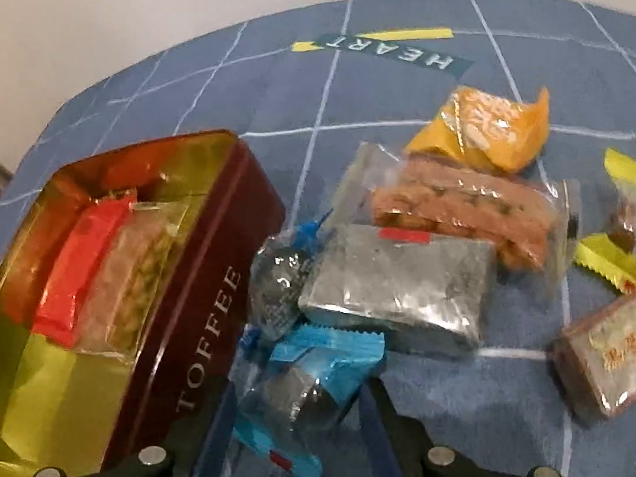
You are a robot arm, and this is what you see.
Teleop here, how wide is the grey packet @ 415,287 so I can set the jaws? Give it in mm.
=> 41 mm.
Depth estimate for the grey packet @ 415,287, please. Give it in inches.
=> 4.4 in.
